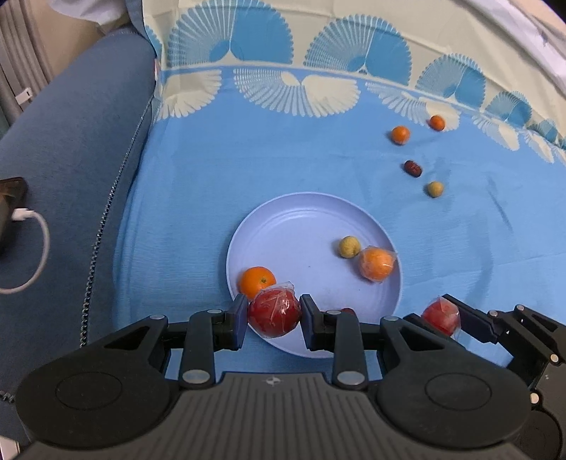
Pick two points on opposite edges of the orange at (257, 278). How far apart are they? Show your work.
Real size ≈ 3.7 cm
Edges: (239, 291), (270, 270)
Size in the image = √((270 - 239)² + (291 - 270)²) = 37 px
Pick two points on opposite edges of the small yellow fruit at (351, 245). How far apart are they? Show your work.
Real size ≈ 2.6 cm
Edges: (339, 252), (359, 242)
Size in the image = √((359 - 339)² + (252 - 242)²) = 22 px
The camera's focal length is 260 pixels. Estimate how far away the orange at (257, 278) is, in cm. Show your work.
Depth = focal length × real size / size in the image = 260 × 3.7 / 37 = 26.0 cm
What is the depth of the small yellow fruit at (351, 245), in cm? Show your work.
Depth = focal length × real size / size in the image = 260 × 2.6 / 22 = 30.7 cm
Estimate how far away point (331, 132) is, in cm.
42.8
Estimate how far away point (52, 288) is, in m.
0.167
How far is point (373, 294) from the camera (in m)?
0.283
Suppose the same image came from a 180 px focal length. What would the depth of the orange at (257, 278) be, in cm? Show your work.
Depth = focal length × real size / size in the image = 180 × 3.7 / 37 = 18.0 cm
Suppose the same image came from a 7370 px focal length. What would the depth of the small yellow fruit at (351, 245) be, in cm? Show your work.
Depth = focal length × real size / size in the image = 7370 × 2.6 / 22 = 871.0 cm
